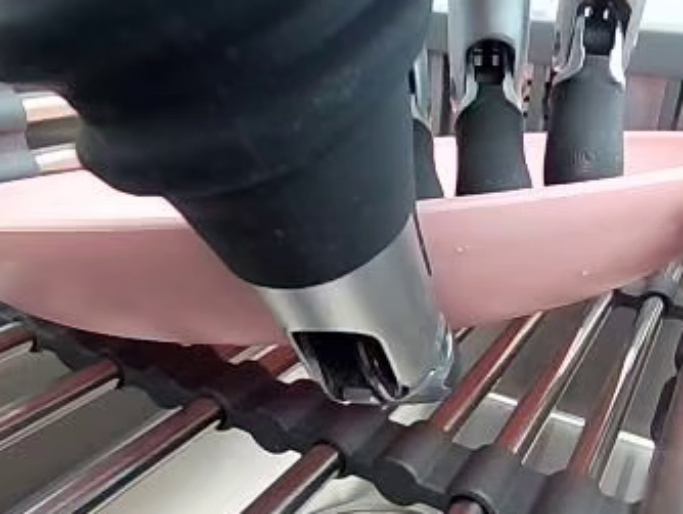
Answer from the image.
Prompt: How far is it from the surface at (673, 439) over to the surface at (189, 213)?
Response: Estimated: 56 millimetres.

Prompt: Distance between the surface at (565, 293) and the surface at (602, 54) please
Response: Estimated: 68 millimetres.

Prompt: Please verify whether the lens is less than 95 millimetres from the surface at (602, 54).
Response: no

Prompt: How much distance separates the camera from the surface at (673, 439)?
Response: The surface at (673, 439) sits about 58 millimetres away.

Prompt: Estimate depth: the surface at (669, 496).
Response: About 51 millimetres from the camera.

